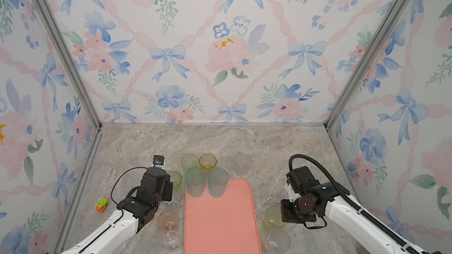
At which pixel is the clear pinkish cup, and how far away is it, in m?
(277, 242), 0.854 m
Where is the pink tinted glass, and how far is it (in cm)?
(168, 221), 90.7 cm
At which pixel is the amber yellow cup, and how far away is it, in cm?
(211, 160), 103.7 cm
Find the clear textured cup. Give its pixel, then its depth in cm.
(243, 160), 100.9 cm
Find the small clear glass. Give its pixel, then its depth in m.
(171, 239), 0.869 m
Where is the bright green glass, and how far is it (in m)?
(175, 176), 0.965 m
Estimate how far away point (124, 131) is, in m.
1.22
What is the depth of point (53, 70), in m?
0.92
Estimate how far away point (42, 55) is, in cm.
87.4
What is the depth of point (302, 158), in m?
0.67
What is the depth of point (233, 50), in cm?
98.4
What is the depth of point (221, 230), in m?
0.88
